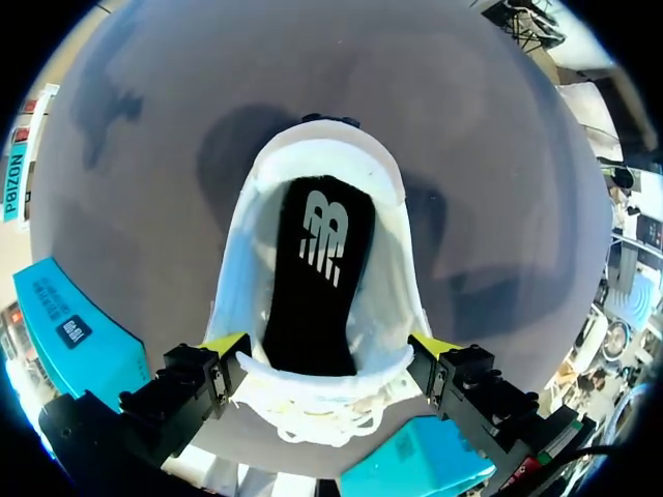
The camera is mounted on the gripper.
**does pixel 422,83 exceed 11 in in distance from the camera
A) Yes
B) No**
B

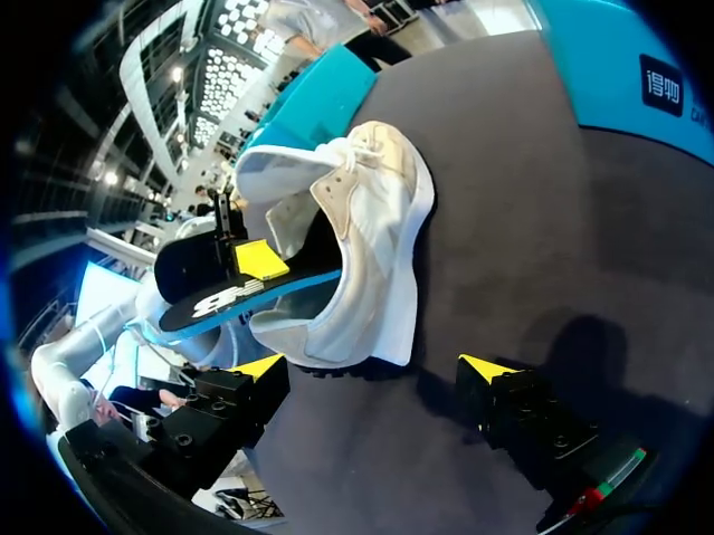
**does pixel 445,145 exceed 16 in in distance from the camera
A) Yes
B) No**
B

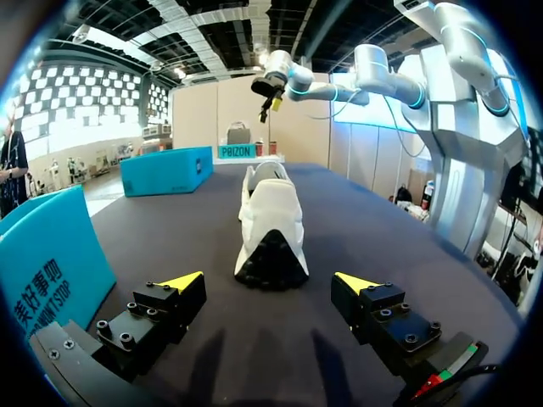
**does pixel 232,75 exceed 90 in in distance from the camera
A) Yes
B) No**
A

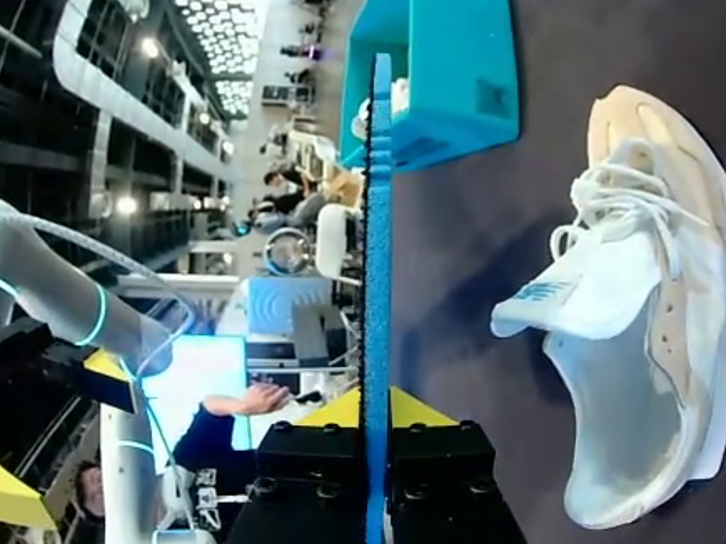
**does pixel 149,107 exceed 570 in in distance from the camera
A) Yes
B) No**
B

